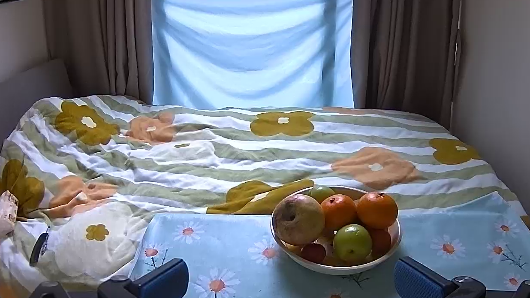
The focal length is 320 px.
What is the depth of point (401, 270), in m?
0.128
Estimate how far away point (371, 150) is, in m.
1.128
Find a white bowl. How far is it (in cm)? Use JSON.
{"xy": [339, 266], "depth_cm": 39.8}
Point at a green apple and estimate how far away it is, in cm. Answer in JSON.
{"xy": [353, 243], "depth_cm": 42.0}
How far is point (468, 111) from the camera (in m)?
1.356
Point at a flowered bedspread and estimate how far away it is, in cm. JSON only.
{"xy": [219, 157], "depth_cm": 110.6}
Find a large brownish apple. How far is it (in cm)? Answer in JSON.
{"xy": [298, 219], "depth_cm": 41.8}
